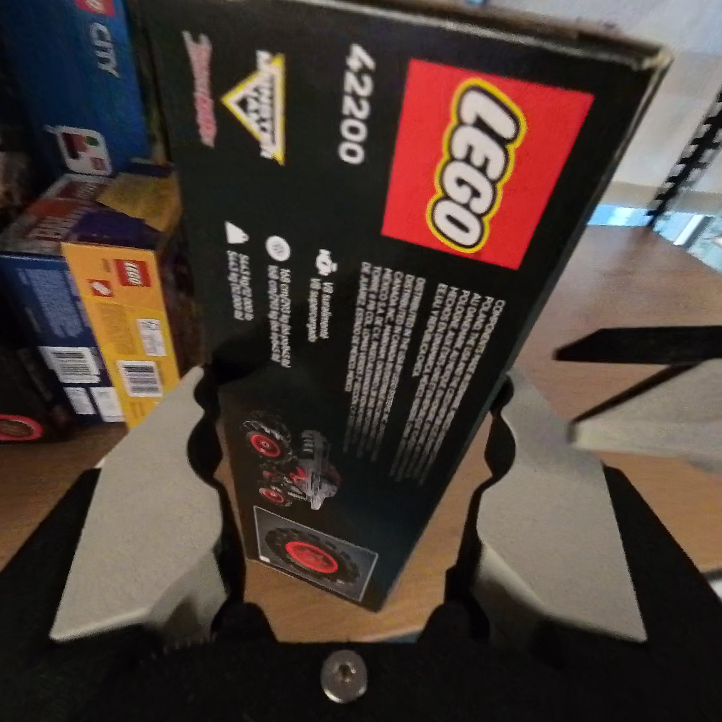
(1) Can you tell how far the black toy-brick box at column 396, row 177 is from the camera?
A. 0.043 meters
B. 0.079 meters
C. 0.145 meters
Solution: B.
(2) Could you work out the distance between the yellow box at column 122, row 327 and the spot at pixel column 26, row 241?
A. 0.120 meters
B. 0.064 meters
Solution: B.
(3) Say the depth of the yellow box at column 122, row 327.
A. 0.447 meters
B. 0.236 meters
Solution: B.
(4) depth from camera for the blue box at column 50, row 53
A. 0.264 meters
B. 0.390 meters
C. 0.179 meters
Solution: A.
